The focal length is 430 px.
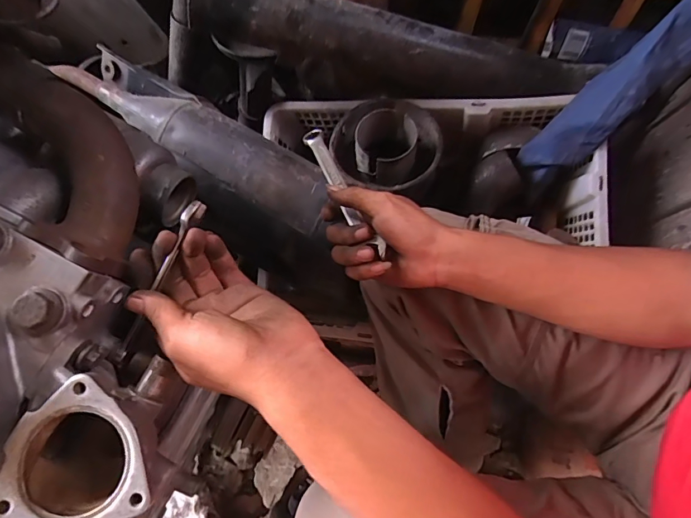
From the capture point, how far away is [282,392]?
243 mm

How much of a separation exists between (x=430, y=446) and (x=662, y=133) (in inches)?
24.18

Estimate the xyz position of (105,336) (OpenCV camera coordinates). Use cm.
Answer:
(-16.7, 5.4, 30.2)

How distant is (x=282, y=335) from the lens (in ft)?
0.859

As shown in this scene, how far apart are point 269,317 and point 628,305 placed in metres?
0.305

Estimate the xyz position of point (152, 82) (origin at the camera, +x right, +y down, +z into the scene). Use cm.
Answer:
(-26.8, -24.5, 60.1)

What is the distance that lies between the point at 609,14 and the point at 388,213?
51.6 cm

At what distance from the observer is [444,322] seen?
44.2 cm

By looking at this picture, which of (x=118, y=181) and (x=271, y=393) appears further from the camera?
(x=118, y=181)

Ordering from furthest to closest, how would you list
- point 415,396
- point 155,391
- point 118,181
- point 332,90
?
point 332,90, point 415,396, point 118,181, point 155,391

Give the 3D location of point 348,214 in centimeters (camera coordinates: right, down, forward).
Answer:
(0.2, -4.3, 41.7)

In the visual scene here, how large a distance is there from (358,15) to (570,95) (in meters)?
0.289

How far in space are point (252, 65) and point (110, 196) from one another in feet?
1.260

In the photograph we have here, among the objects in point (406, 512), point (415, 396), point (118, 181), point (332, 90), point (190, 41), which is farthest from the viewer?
point (332, 90)

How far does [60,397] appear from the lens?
0.717 ft

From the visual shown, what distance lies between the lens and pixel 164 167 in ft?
1.274

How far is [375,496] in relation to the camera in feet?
0.775

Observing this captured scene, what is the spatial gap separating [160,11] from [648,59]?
25.66 inches

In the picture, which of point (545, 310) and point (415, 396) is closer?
point (545, 310)

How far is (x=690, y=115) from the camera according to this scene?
0.574m

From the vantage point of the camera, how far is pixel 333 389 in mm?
252

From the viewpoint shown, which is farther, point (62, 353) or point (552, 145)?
point (552, 145)

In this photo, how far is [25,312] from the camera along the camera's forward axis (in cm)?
24.3
